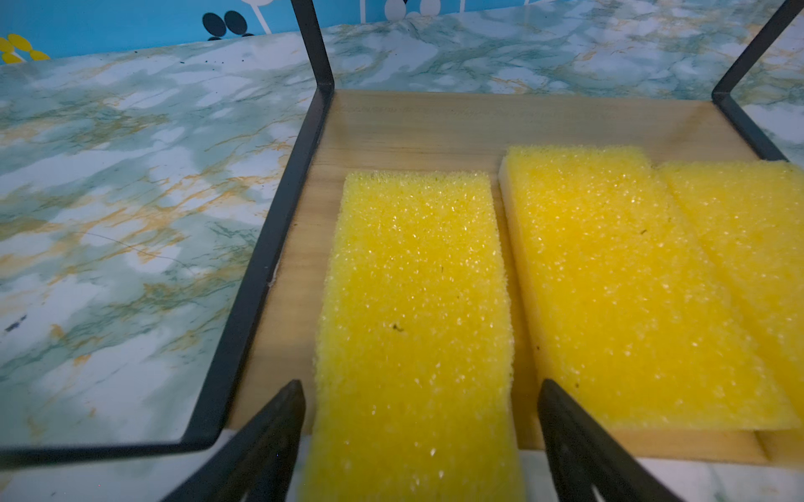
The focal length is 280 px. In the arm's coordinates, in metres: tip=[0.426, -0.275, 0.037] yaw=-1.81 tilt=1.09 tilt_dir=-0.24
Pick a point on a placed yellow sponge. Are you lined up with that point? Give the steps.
Placed yellow sponge: pixel (414, 424)
Where the gripper would land, going straight down: (418, 396)
Error right in the picture ≈ -0.001 m
Error up in the picture ≈ -0.008 m
Picture right, in the arm's axes = (cos(yaw), sin(yaw)) = (cos(-1.81), sin(-1.81)) = (-0.237, -0.972)
Picture up, in the arm's axes = (-sin(yaw), cos(yaw)) = (0.972, -0.237)
Move = error right · picture right + error up · picture up = -0.001 · (-0.237, -0.972) + (-0.008) · (0.972, -0.237) = (-0.008, 0.003) m
New position = tip + move = (0.426, -0.275) + (-0.008, 0.003) = (0.418, -0.272) m
Distance to move = √((-0.008)² + 0.003²) = 0.009 m
Lined up (within 0.02 m)? 0.009 < 0.02, so yes
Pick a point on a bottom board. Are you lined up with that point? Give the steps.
Bottom board: pixel (398, 131)
Where the gripper would land, going straight down: (418, 396)
Error right in the picture ≈ -0.014 m
Error up in the picture ≈ 0.145 m
Picture right, in the arm's axes = (cos(yaw), sin(yaw)) = (cos(-1.81), sin(-1.81)) = (-0.237, -0.972)
Picture up, in the arm's axes = (-sin(yaw), cos(yaw)) = (0.972, -0.237)
Move = error right · picture right + error up · picture up = -0.014 · (-0.237, -0.972) + 0.145 · (0.972, -0.237) = (0.144, -0.021) m
New position = tip + move = (0.426, -0.275) + (0.144, -0.021) = (0.570, -0.296) m
Distance to move = √(0.144² + (-0.021)²) = 0.146 m
Lined up (within 0.02 m)? 0.146 ≥ 0.02, so no
